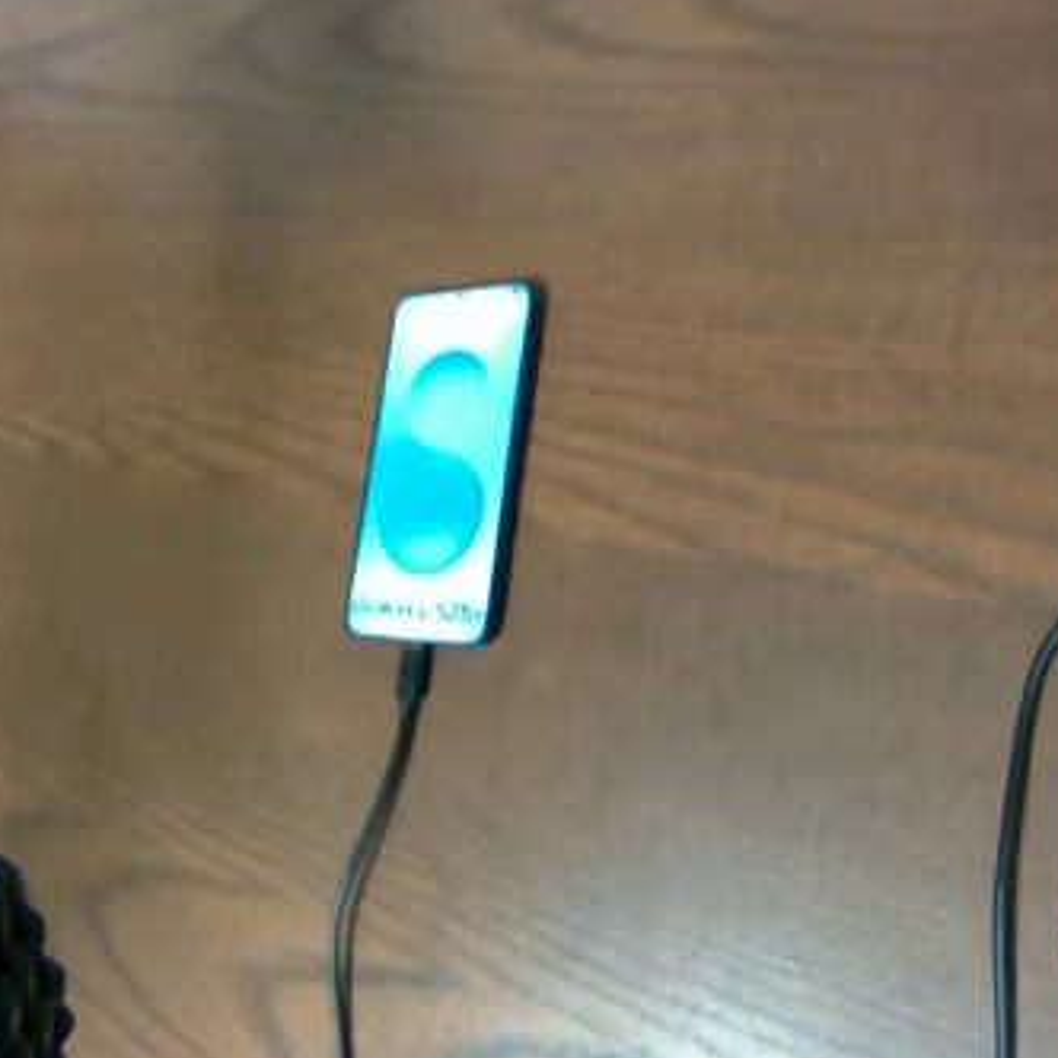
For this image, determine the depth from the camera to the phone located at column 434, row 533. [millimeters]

439

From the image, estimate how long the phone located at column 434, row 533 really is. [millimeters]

157

